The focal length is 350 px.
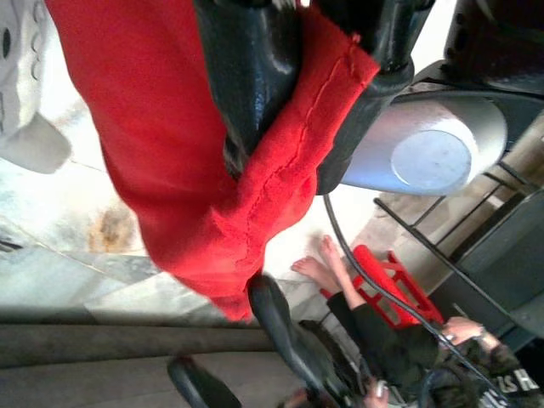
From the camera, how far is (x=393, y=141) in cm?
27.4

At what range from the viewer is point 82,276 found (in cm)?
113.3

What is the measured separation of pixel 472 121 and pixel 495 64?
4.1 centimetres

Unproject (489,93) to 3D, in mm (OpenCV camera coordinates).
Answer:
(164, -81, 259)

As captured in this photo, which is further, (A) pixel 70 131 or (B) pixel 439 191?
(A) pixel 70 131

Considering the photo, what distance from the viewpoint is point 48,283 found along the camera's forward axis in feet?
3.577

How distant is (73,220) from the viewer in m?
0.996

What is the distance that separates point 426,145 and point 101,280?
1.187 m

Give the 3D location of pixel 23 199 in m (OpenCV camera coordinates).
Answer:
(-0.649, -0.003, 0.899)

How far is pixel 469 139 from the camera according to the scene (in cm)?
25.5

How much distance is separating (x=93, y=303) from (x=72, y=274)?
16.6 cm

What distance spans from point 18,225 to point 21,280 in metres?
0.215

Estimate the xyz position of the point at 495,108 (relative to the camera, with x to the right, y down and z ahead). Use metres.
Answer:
(0.173, -0.071, 0.265)

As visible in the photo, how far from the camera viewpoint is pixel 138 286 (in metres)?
1.262

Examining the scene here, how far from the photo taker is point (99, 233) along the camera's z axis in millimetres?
1055

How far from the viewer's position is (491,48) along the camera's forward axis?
230 millimetres

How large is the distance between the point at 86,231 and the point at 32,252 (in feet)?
0.497

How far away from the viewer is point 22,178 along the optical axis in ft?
2.865

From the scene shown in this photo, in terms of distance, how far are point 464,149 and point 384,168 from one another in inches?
2.37

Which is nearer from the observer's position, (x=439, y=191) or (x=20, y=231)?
(x=439, y=191)
